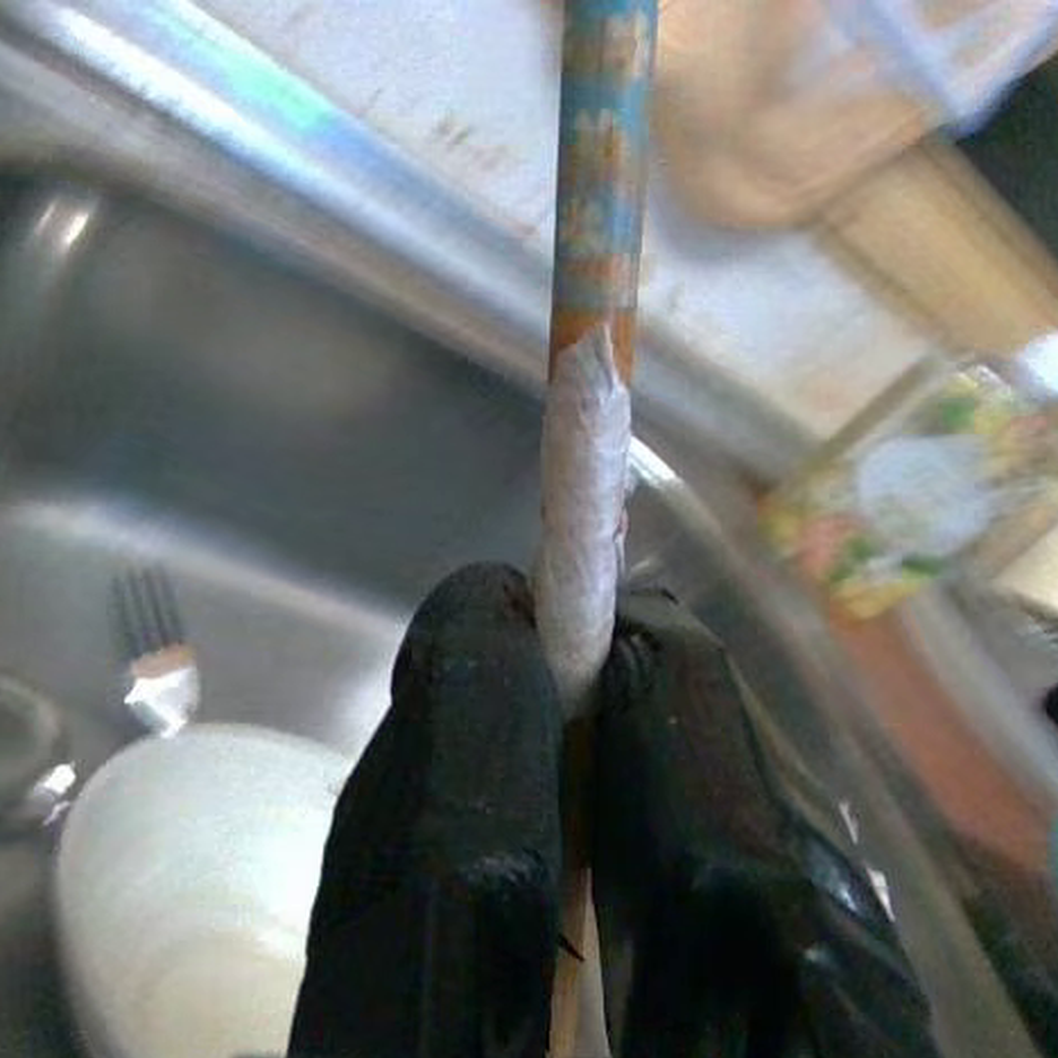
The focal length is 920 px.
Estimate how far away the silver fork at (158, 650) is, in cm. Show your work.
Actual size: about 2.3 cm
Endpoints: (130, 653), (191, 648)
Size in pixels = sqrt((191 - 130)^2 + (653 - 648)^2) = 61 px
Distance = focal length * actual size / size in pixels = 920 * 2.3 / 61 = 34.7 cm
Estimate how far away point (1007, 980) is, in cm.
29.2
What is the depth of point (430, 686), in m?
0.07
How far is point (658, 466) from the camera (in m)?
0.42
